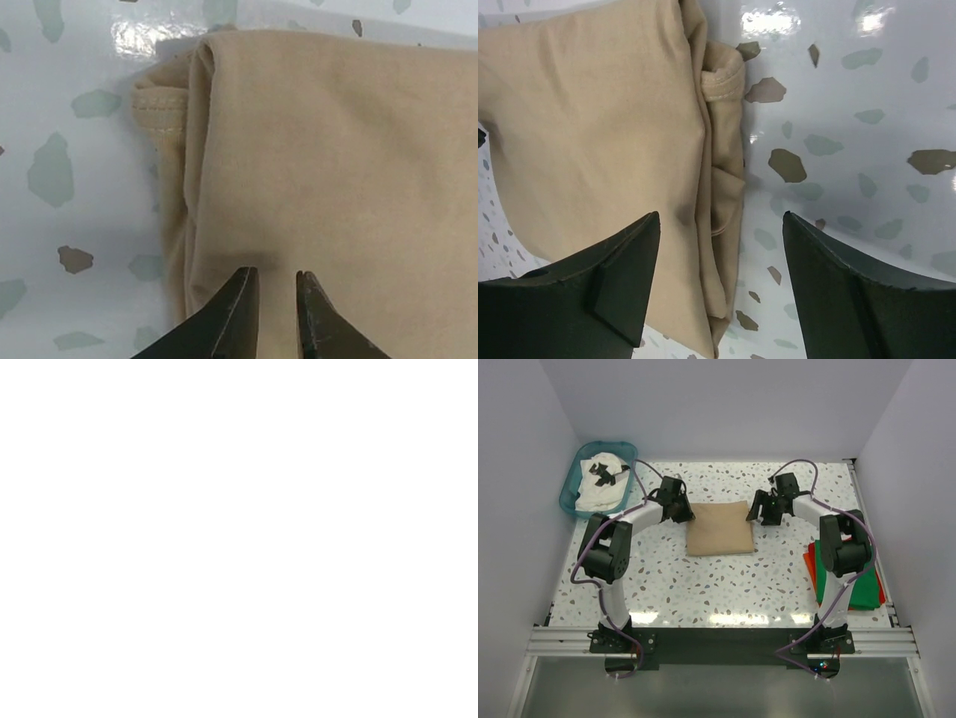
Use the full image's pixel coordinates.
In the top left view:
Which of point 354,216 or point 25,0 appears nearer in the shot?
point 25,0

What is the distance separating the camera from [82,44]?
148 mm

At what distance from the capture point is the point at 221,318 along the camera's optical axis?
0.329 feet

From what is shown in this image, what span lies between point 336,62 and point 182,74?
48 mm

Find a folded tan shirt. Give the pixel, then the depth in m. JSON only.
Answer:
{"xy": [432, 207], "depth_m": 0.178}

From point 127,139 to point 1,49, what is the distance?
4.1 centimetres

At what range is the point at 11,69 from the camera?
0.473 feet

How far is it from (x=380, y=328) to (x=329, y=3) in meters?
0.123

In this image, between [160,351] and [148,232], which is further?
[148,232]

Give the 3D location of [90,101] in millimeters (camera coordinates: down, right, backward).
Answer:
(-23, -44, -152)

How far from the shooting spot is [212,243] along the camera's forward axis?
0.505 feet

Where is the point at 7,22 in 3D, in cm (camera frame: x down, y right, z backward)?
(-4.3, -6.2, -14.1)

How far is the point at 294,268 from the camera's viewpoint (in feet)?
0.542

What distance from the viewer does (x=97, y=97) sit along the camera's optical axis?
0.153 metres

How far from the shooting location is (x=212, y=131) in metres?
0.144

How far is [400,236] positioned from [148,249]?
3.59 inches

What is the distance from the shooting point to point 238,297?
0.113 meters

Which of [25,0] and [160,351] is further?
[25,0]
